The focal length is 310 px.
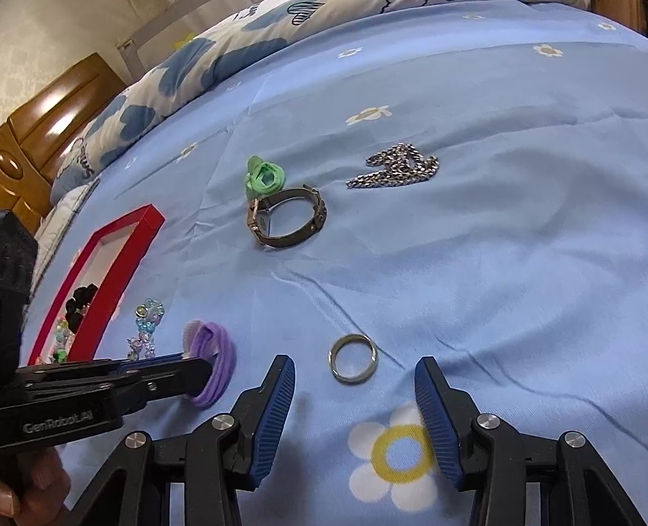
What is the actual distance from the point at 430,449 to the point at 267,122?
402mm

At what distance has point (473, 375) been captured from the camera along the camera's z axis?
4.22 inches

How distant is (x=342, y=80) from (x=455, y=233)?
1.101ft

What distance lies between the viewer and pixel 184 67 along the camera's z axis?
2.359ft

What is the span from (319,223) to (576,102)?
0.271 m

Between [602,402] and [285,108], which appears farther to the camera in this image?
[285,108]

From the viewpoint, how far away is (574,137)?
166mm

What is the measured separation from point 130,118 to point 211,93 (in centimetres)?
30.9

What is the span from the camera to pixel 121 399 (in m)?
0.105

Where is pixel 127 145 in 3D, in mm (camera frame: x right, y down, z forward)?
(-650, -391, 810)

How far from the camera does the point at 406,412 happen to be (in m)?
0.109

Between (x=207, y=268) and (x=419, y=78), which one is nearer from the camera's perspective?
(x=207, y=268)

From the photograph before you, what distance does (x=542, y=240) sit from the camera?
13.4 cm

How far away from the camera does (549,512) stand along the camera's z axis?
0.141 feet

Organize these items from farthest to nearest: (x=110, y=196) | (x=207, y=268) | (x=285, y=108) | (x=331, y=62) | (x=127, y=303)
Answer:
(x=110, y=196)
(x=331, y=62)
(x=285, y=108)
(x=127, y=303)
(x=207, y=268)

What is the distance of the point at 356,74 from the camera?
1.261ft

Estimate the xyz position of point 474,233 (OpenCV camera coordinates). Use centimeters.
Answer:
(8.2, -1.7, 15.6)

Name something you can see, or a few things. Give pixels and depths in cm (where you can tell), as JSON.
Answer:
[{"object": "black scrunchie", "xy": [80, 303]}, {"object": "blue floral bedsheet", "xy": [521, 250], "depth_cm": 13.7}, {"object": "red-rimmed tray", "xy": [118, 260], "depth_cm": 28.2}, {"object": "silver ring", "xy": [352, 358]}]
